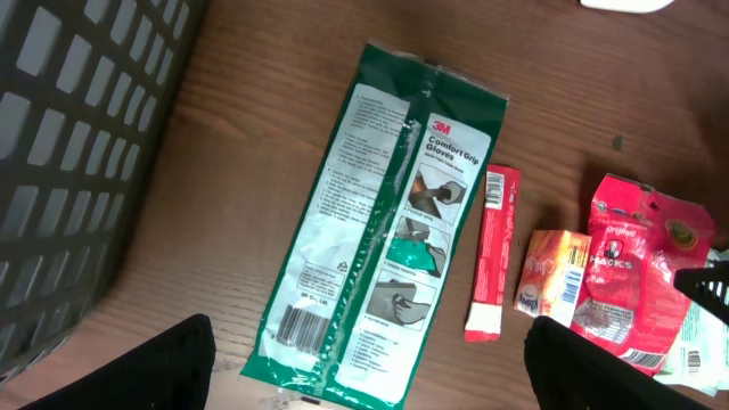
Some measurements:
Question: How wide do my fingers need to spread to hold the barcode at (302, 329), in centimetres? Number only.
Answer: 3.5

